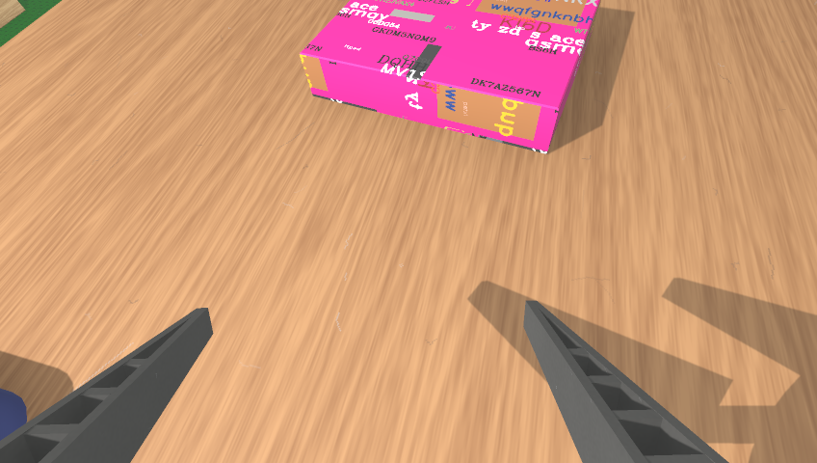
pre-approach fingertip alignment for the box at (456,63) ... Right 1.6 in, up 2.7 in
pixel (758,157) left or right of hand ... Right
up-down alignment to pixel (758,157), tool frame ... Up 0.8 in
